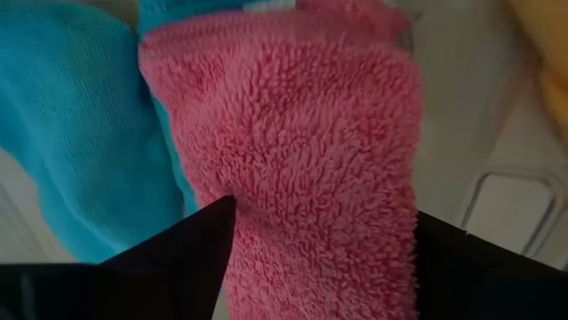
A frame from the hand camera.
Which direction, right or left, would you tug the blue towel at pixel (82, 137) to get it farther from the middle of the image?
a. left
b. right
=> a
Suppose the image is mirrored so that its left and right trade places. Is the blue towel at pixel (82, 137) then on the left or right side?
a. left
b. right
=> b
